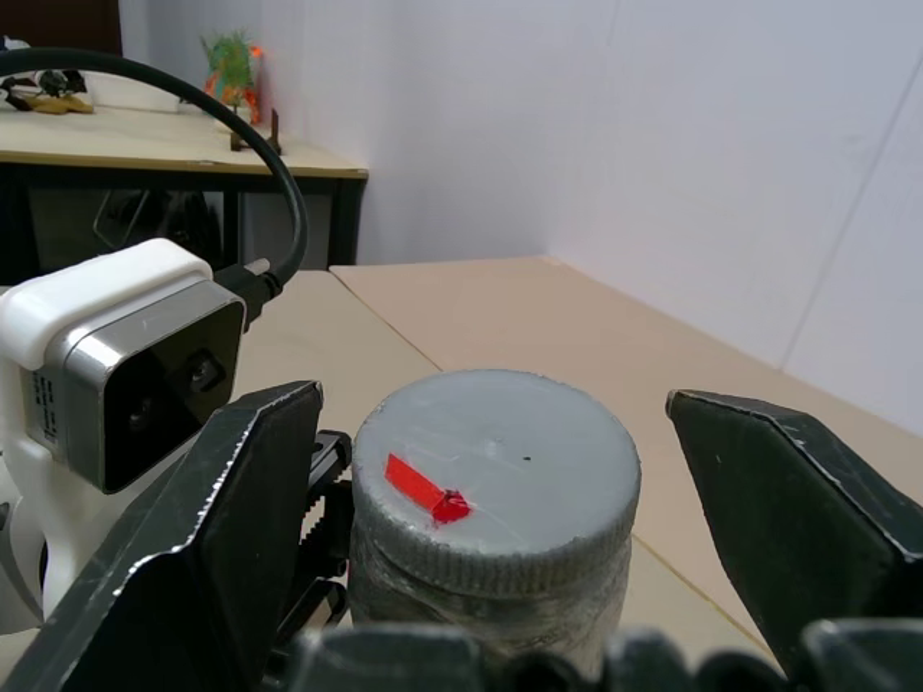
Input: Could you tell me the width of the lid, in mm?
Output: The lid: about 44 mm.
Input: Need depth of the lid from the camera. Report lengths in mm.
Output: It's 78 mm away.
